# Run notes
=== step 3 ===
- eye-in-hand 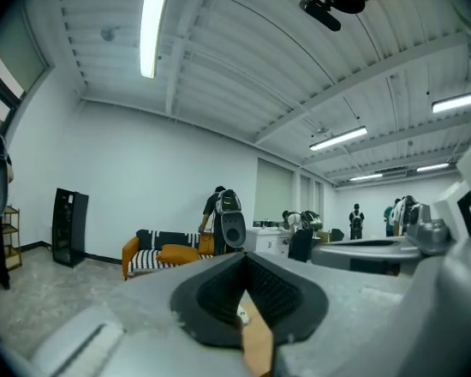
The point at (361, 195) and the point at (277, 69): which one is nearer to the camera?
the point at (277, 69)
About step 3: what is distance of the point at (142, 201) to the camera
around 6 feet
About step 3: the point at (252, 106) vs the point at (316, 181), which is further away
the point at (316, 181)
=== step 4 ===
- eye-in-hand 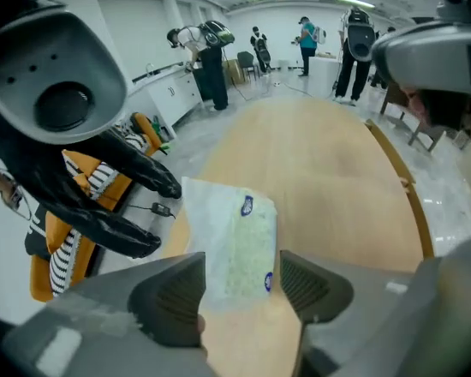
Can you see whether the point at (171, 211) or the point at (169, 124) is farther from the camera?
the point at (169, 124)
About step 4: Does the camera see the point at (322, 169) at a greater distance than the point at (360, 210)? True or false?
true
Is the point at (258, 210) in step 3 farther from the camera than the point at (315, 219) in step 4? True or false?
true
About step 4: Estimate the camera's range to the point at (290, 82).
around 7 feet
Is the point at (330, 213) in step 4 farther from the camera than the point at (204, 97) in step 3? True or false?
false
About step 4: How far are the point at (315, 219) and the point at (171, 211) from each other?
around 3 feet
